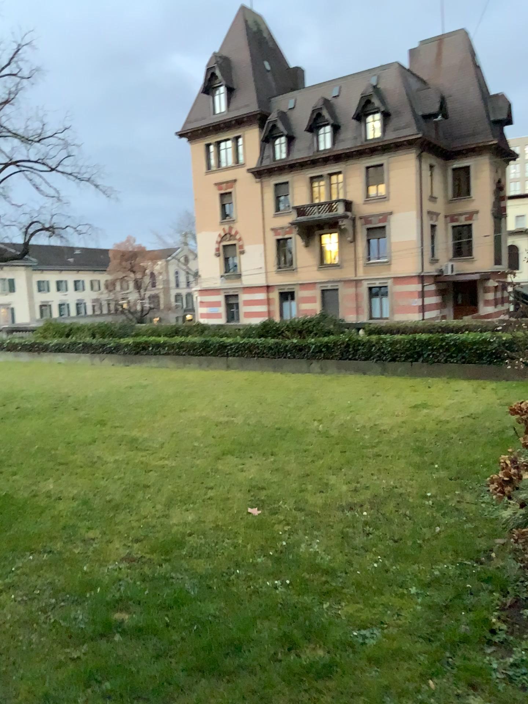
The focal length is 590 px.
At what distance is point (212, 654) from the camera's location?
8.21 feet

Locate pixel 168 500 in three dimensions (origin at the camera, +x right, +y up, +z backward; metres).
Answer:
(-0.72, -1.19, -4.45)

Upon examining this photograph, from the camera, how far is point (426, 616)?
265cm

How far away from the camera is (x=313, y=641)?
8.33 ft

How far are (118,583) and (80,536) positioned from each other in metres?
0.81

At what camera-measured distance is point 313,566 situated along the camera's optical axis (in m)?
3.24

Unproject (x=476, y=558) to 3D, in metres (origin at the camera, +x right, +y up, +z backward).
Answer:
(1.15, -1.16, -3.17)

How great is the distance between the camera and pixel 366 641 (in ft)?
8.22

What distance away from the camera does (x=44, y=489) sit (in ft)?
16.0

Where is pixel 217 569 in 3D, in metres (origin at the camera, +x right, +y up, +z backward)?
(-0.26, -1.26, -3.29)

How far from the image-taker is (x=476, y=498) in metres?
4.04

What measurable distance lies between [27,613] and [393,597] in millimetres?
1826

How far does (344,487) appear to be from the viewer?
14.7ft

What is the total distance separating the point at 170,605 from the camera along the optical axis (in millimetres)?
2930
